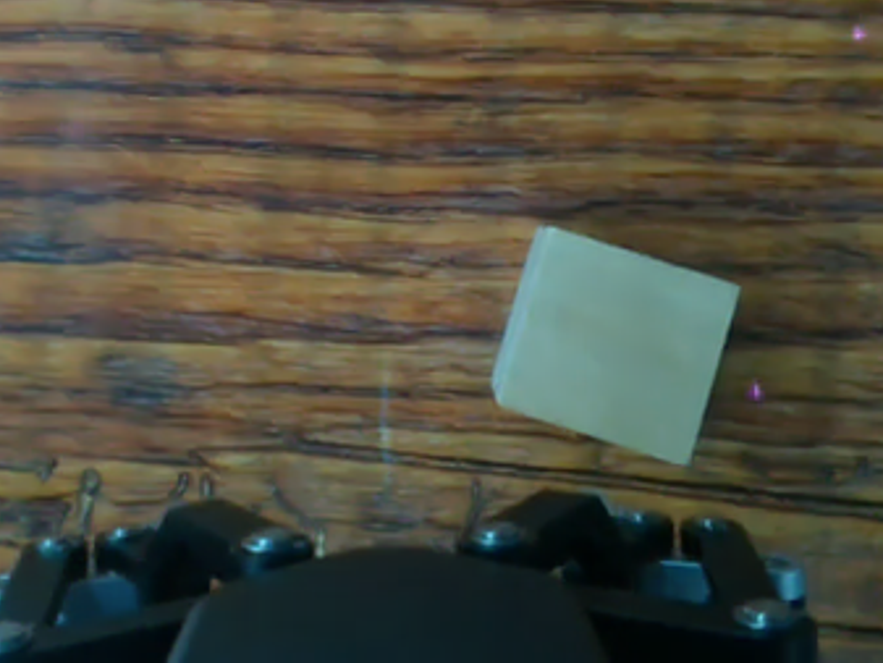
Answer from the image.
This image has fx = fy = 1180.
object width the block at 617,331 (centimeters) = 6
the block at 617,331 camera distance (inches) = 14
